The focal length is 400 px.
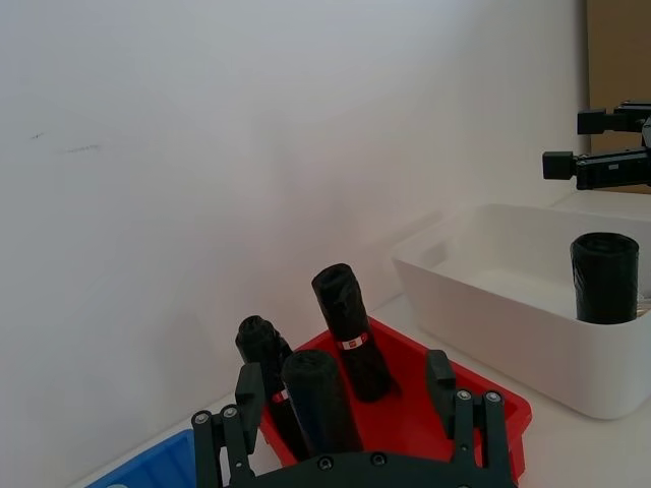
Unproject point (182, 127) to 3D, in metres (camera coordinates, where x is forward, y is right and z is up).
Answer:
(0.458, -0.166, 0.127)

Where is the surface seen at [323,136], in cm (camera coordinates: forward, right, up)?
(54.4, -0.5, 13.8)

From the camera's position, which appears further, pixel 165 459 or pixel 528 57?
pixel 528 57

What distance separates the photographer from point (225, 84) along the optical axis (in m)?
0.471

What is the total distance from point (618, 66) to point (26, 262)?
0.910 meters

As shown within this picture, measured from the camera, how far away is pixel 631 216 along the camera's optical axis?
674 millimetres

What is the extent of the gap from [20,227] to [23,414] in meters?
0.206

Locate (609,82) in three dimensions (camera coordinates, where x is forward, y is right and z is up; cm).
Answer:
(69.9, 49.7, 27.5)

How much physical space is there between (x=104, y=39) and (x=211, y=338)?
361mm

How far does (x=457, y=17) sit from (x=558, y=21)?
25.3 centimetres

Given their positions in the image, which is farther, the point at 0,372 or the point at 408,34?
the point at 408,34

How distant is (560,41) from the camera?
733 mm

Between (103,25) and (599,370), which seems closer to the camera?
(599,370)

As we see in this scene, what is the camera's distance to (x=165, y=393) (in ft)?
1.652

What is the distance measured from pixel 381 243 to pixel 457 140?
0.705 ft

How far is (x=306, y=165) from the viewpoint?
0.540 metres

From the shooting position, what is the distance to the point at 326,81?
53.0 cm

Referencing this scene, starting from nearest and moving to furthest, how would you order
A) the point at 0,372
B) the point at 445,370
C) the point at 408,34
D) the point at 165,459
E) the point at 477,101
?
the point at 445,370 → the point at 165,459 → the point at 0,372 → the point at 408,34 → the point at 477,101

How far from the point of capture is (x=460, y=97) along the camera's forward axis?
2.113ft

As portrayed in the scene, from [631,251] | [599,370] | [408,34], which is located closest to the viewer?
[631,251]

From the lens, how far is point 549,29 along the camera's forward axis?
0.713 meters

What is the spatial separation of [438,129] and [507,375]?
38.2 centimetres

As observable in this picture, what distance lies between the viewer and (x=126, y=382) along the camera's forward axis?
47.9 centimetres
